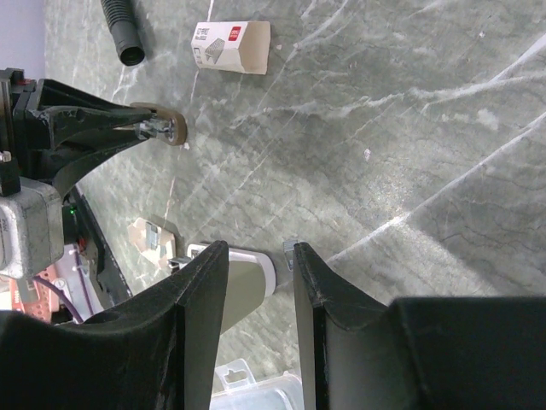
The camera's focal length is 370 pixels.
Quick one: is the white cardboard staple box under 4.8 cm wide? Answer yes or no. Yes
